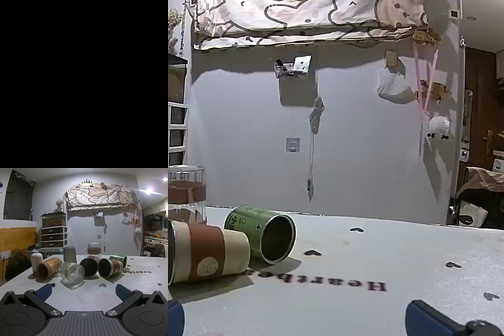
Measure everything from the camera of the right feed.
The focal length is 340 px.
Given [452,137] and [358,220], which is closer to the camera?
[358,220]

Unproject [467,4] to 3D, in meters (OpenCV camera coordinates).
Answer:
(1.001, -1.243, 2.228)

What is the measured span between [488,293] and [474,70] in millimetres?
3430

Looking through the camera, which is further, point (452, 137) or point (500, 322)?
point (452, 137)

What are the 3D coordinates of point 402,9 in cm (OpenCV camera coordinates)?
(27.5, -63.6, 124.7)

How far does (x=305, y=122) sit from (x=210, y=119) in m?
0.404

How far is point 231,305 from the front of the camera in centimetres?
34.4

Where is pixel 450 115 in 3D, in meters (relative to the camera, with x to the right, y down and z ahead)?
(0.463, -0.218, 1.321)

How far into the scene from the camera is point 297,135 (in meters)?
1.371

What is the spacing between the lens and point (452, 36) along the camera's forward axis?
4.233 ft

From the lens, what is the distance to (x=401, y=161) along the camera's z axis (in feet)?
4.459

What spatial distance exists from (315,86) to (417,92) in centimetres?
40.5

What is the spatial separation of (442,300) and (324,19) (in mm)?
1170

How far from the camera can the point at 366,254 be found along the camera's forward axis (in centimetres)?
54.9

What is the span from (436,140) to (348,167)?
0.375 meters

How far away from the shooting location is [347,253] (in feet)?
1.798

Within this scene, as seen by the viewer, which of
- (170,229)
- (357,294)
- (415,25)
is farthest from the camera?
(415,25)

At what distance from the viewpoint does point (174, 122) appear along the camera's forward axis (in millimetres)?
1242

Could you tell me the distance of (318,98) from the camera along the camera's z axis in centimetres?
134.9

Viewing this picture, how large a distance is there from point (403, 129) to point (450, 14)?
0.544 metres

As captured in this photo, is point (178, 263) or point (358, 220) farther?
point (358, 220)

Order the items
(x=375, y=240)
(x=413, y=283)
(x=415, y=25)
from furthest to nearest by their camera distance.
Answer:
(x=415, y=25) > (x=375, y=240) > (x=413, y=283)

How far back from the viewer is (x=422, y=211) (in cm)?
137.3
